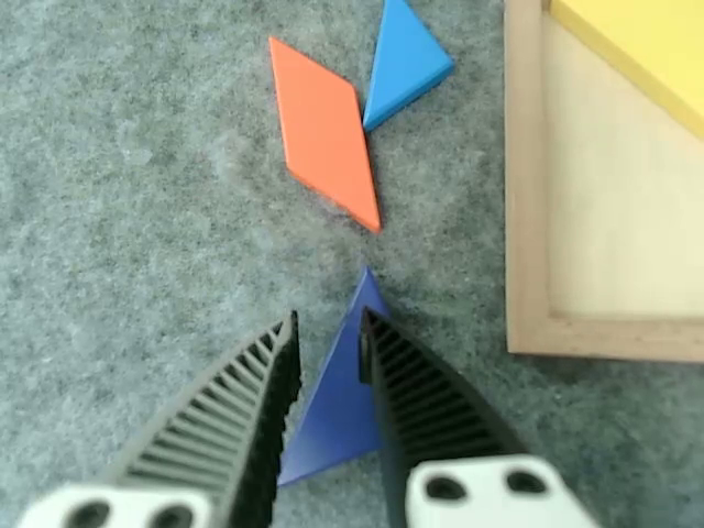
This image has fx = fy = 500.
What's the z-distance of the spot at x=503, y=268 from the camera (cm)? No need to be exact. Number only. 15
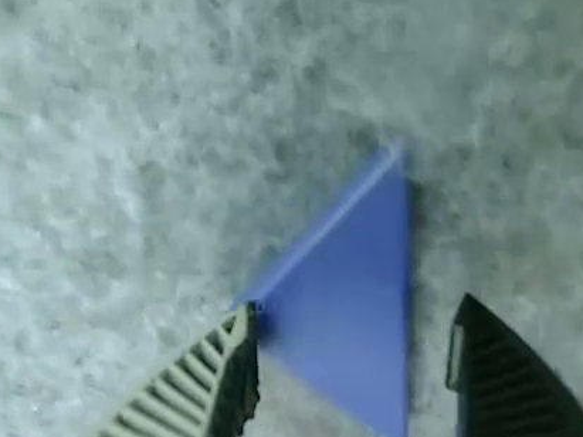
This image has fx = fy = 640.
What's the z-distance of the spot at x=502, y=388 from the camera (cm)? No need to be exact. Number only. 10
